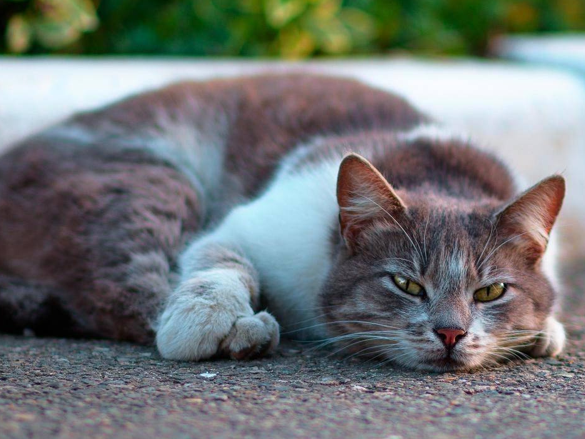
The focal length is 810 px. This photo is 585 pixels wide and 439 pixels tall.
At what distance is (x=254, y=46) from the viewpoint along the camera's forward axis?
4429mm

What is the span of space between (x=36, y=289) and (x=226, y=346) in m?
0.75

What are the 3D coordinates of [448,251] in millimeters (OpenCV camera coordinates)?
(424, 86, 2200)

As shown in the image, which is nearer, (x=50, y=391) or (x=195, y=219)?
(x=50, y=391)

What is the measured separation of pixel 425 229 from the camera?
2.25 m

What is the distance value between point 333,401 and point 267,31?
286 centimetres

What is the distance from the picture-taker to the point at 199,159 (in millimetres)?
3006

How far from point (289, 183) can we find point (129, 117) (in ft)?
2.29

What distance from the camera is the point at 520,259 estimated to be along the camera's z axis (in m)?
2.31

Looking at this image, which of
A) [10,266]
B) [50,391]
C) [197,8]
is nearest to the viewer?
[50,391]

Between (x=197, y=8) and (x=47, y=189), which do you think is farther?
(x=197, y=8)

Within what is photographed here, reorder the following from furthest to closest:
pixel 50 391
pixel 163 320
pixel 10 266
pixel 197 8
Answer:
pixel 197 8 → pixel 10 266 → pixel 163 320 → pixel 50 391

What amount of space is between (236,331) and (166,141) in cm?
98

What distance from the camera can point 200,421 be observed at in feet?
5.70

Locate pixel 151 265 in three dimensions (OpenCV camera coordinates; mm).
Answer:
(-446, 145, 2557)

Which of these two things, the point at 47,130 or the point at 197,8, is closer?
the point at 47,130

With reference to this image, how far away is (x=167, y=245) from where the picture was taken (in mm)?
2642

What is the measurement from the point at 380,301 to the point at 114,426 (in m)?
0.84

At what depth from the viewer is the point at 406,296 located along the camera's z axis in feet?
7.23

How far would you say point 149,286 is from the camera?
250cm

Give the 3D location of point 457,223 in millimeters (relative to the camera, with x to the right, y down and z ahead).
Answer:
(464, 11, 2268)

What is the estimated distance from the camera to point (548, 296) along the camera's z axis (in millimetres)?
2371

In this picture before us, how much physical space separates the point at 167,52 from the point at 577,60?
2.16 metres
